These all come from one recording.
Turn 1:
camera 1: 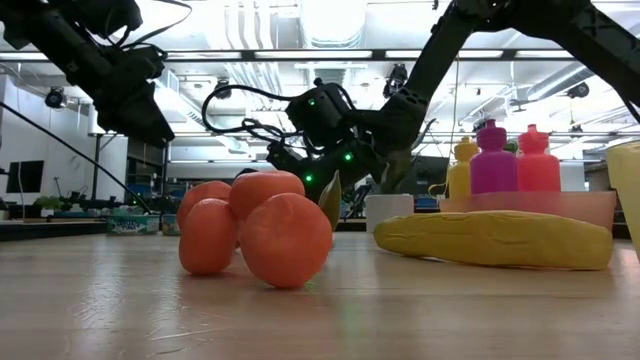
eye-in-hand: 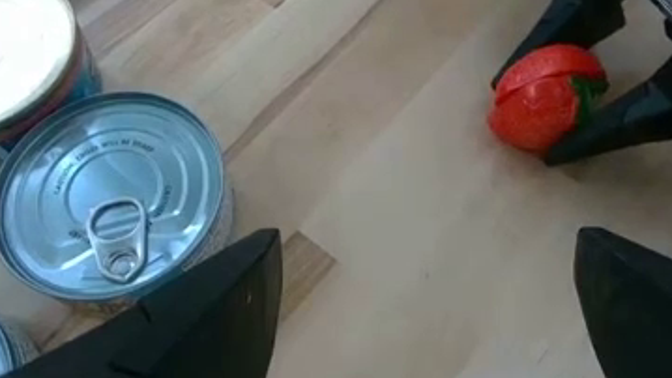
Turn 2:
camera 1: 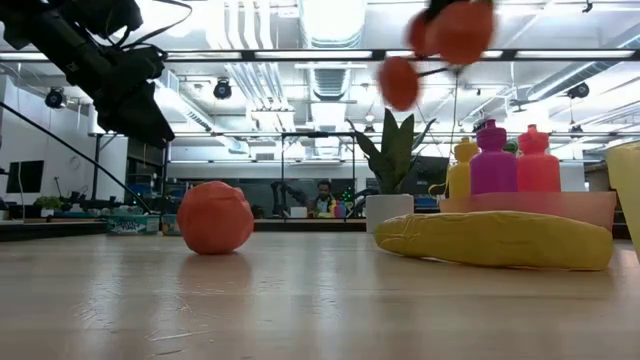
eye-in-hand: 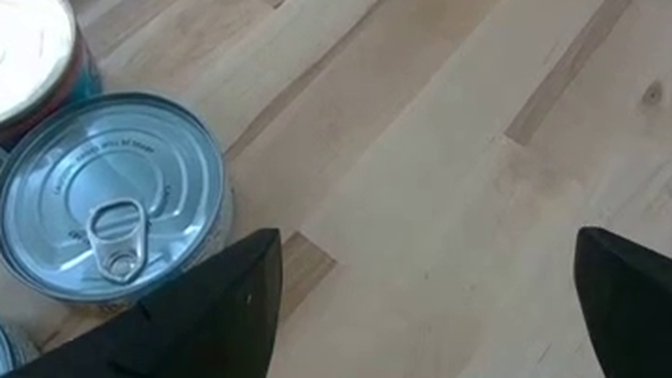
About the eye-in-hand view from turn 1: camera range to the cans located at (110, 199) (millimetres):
233
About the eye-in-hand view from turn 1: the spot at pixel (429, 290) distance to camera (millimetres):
249
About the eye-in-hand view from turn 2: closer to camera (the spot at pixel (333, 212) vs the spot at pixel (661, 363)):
spot at pixel (661, 363)
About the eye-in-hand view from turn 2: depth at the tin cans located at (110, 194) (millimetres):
235
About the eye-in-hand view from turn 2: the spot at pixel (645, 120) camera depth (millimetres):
281
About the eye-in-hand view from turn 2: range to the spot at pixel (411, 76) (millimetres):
293
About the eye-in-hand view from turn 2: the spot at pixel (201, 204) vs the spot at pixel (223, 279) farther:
spot at pixel (201, 204)
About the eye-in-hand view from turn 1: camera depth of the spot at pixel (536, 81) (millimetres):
247
